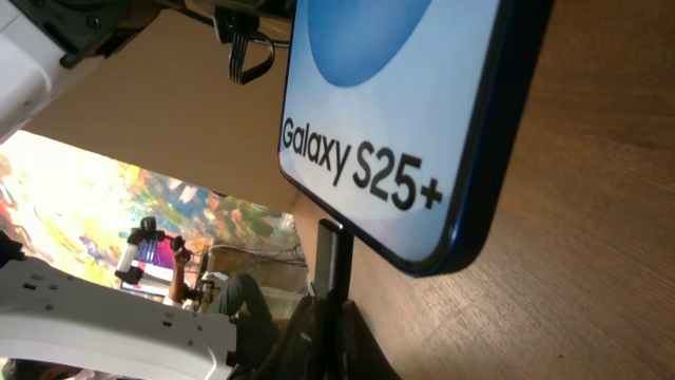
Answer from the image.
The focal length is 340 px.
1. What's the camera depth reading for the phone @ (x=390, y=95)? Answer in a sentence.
I'd say 2.3 inches.
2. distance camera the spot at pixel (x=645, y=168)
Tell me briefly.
8.1 inches.
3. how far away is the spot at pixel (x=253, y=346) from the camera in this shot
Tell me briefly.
Roughly 13.1 inches from the viewpoint.
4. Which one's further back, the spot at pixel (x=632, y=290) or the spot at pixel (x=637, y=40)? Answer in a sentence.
The farther one is the spot at pixel (x=637, y=40).
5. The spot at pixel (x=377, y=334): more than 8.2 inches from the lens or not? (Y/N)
Y.
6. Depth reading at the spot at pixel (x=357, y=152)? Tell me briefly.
Somewhere near 2.6 inches.
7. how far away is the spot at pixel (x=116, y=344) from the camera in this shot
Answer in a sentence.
I'd estimate 10.7 inches.
